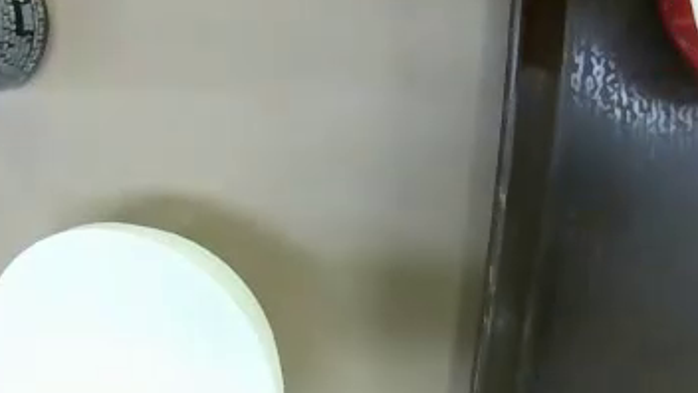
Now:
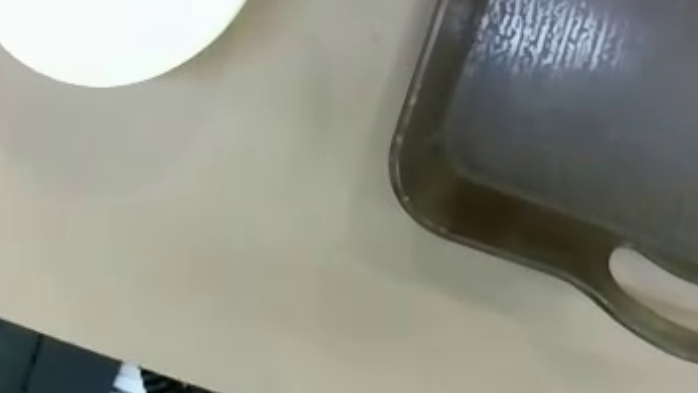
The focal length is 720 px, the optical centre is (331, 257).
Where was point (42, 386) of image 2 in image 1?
out of view
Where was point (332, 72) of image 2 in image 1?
out of view
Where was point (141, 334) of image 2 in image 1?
out of view
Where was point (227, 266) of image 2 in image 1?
out of view
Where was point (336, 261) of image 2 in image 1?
out of view
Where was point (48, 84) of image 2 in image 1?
out of view
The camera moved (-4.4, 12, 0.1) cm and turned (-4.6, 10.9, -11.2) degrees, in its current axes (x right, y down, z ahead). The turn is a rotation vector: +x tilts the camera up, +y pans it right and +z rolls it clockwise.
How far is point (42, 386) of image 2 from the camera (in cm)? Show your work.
Match in image 1: out of view, so can't triangulate
Estimated depth ≈ 50.2 cm
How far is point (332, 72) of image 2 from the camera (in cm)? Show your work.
Match in image 1: out of view, so can't triangulate
Estimated depth ≈ 27.8 cm
